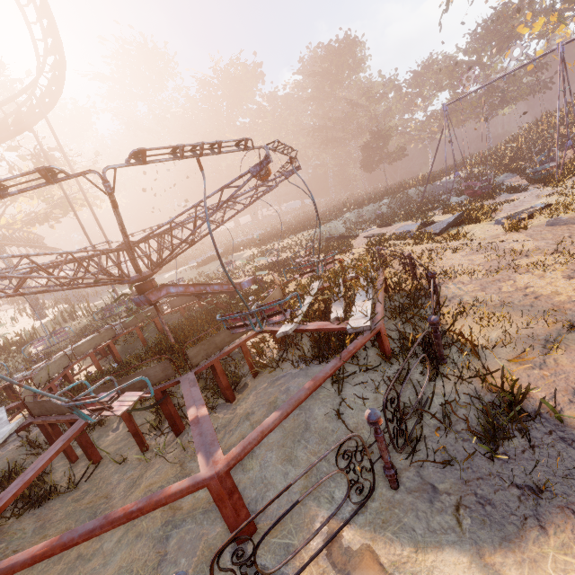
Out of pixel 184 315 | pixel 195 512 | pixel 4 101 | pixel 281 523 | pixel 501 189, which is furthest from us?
pixel 501 189

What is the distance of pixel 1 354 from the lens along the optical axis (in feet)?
46.2

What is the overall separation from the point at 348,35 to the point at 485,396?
201 ft

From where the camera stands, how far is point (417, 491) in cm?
295

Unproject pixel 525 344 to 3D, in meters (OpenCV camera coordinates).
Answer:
(3.37, 0.81, 4.07)

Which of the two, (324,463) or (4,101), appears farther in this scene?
(4,101)

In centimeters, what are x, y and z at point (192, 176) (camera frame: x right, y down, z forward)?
(-1936, -2266, 5872)

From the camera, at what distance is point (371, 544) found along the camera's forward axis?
8.76 ft

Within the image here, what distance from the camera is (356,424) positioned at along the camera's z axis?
157 inches

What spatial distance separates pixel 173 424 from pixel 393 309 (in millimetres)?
4995

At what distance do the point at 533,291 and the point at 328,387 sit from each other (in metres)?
4.19

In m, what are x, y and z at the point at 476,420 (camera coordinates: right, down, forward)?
(2.17, 1.52, 3.30)

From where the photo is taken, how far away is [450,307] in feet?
18.8

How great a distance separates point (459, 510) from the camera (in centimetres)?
265

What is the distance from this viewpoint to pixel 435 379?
408 cm

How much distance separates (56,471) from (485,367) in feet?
27.1

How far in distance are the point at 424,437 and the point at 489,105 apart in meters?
58.5

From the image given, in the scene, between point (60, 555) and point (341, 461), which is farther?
point (60, 555)

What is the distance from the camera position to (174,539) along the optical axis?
3.37 meters

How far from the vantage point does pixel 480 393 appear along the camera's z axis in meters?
3.59

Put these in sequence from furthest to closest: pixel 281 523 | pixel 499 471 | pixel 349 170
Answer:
pixel 349 170 > pixel 281 523 > pixel 499 471

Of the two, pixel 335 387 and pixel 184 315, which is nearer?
pixel 335 387

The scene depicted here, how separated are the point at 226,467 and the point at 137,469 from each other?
11.4 feet
